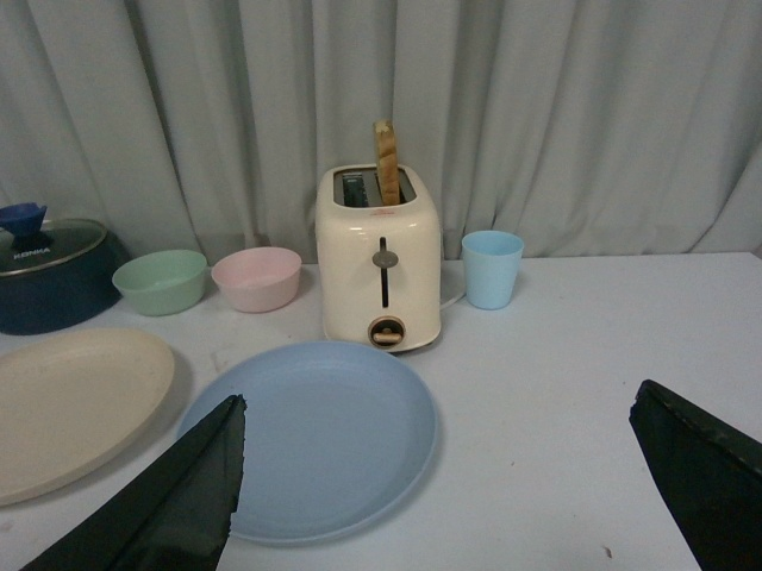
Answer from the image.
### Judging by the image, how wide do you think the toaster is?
about 128 mm

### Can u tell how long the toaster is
about 181 mm

